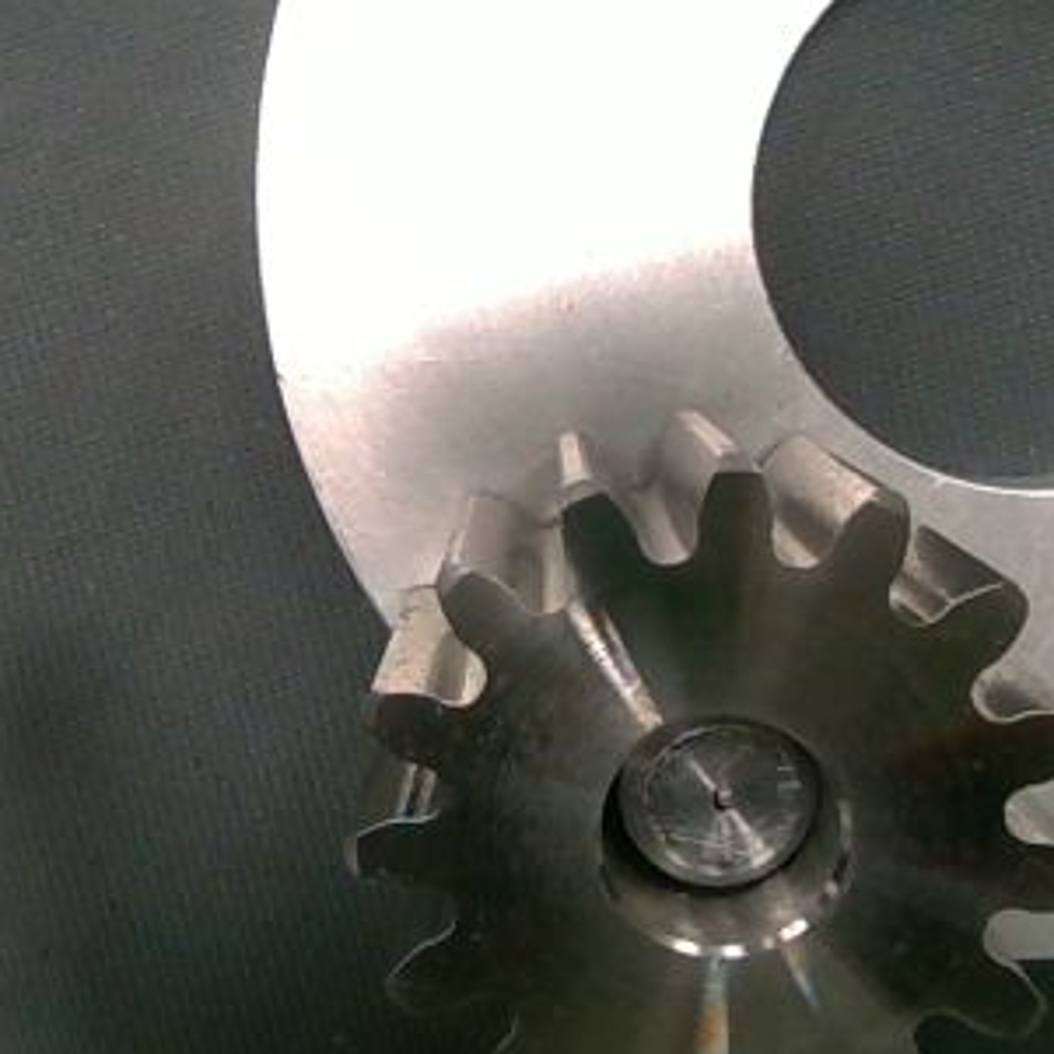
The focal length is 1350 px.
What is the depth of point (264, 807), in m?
0.129
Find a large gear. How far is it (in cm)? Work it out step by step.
Position in the image: (705, 782)
Edge pixels: (382, 663), (989, 918)
Size in the image = sqrt((989 - 382)**2 + (918 - 663)**2) = 658 px
Physical size ~ 4.5 cm
Distance = focal length * physical size / size in the image = 1350 * 4.5 / 658 = 9.2 cm
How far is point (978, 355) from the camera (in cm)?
12.5
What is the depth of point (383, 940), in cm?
13.0
